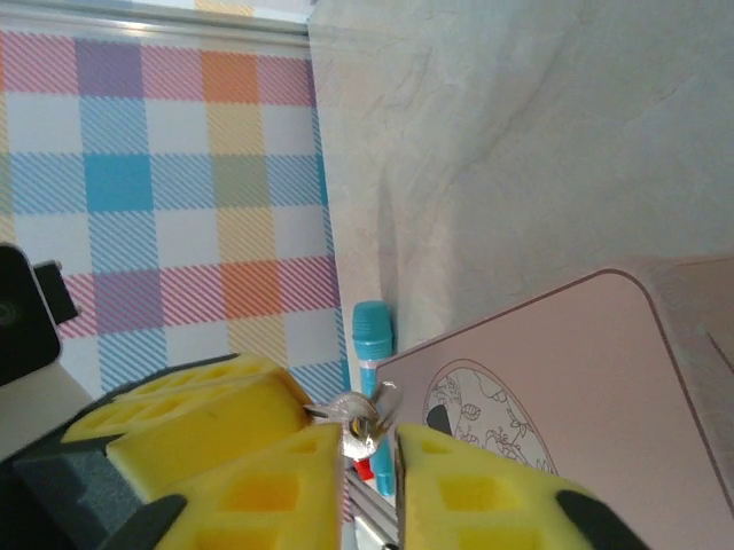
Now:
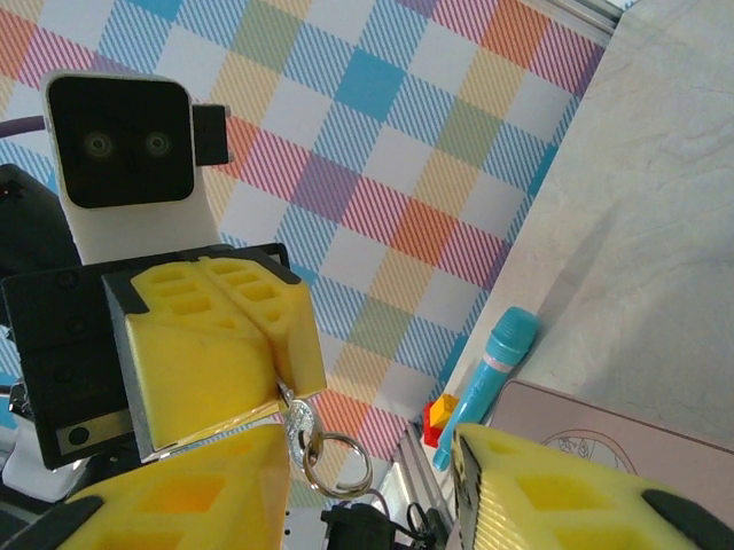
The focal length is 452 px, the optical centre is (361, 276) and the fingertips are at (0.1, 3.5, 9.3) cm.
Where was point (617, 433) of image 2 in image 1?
[466, 349]
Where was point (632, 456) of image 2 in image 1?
[484, 362]
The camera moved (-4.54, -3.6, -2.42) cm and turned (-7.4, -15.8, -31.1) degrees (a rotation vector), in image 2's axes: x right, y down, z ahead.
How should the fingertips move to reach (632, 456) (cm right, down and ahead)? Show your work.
Same point in image 1: (484, 362)
Lens distortion: small
Without the rotation = (484, 362) rotated by (7.4, 15.8, 31.1) degrees = (566, 400)
Shift in x = 566 − 632 = -66 px
Pixels from centre = 566 − 361 = 205 px
Depth = (focal length × move right − pixels from centre × move ahead) ÷ shift = (452 × (-4.54) − 205 × (-2.42)) ÷ (-66) = (-2052.08 − (-496.1)) ÷ (-66) = -1555.98 ÷ (-66) = 23.6 cm
Right of the camera ≈ 14.4 cm
Down from the camera ≈ 9.5 cm
From the fingertips = (right, down, depth) − fingertips = (14.4, 9.5, 23.6) − (0.1, 3.5, 9.3) = (14.3, 6.0, 14.3) cm
Would closing now pinch that exact spot? no
